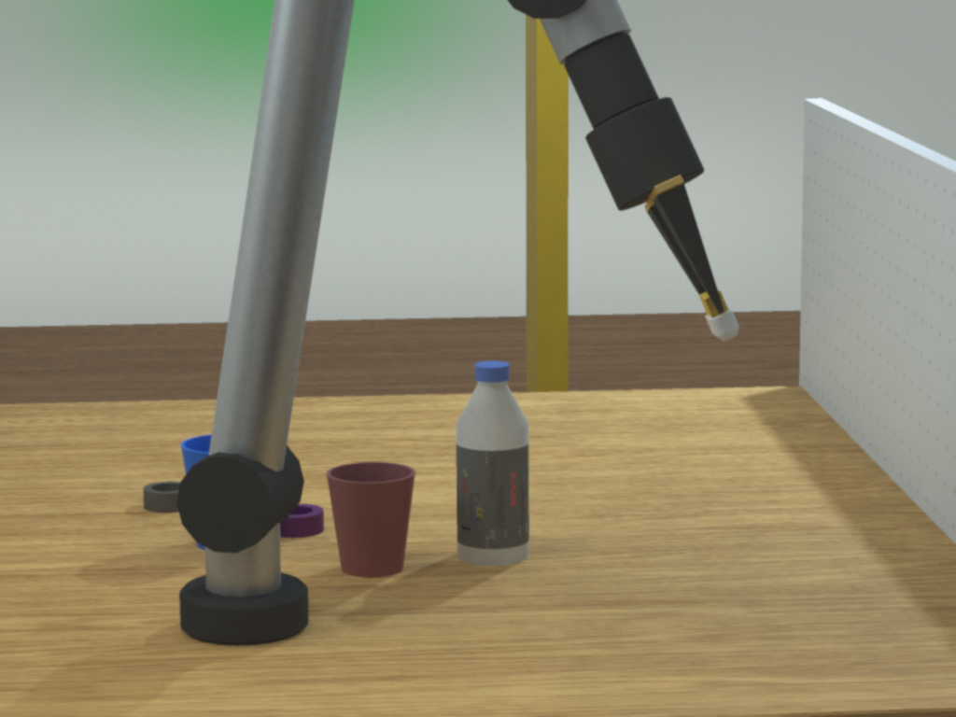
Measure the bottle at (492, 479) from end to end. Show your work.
Physical size: about 17.8 cm
Edges: (492, 361), (492, 565)
Size in the image = 565 - 361 = 204 px
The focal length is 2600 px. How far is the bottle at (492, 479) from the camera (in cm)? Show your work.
Distance from the camera = focal length * physical size / size in the image = 2600 * 17.8 / 204 = 226.9 cm
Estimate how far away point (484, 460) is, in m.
2.25
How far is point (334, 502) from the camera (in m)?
2.23
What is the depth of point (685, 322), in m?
6.91
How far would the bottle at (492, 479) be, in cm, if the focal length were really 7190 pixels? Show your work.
Distance from the camera = focal length * physical size / size in the image = 7190 * 17.8 / 204 = 627.4 cm
